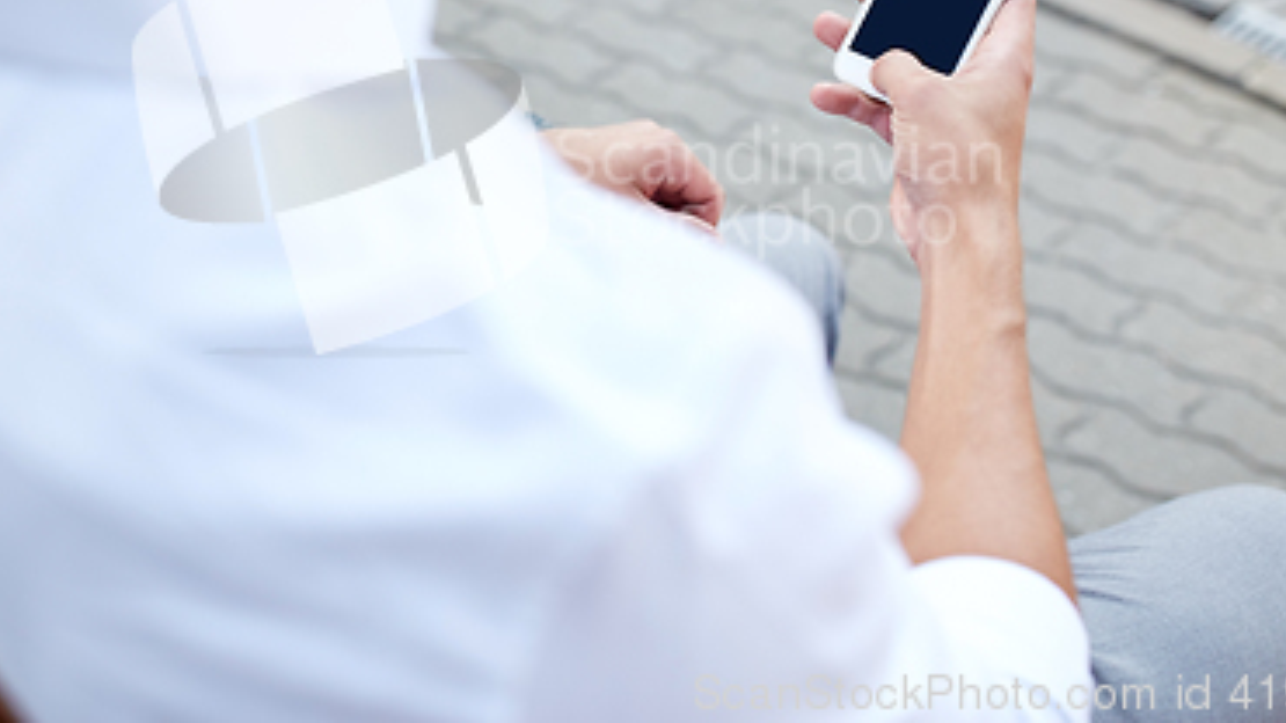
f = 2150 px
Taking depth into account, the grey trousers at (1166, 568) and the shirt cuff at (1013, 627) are 10.2 in apart.
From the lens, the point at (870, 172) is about 77.4 in away.
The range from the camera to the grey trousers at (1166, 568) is 41.9 in.
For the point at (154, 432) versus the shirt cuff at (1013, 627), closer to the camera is the point at (154, 432).
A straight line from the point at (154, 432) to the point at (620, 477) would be 5.5 in long.
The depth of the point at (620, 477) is 24.9 in.
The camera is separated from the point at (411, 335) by 25.5 in.
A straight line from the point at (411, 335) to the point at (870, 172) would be 53.5 in long.
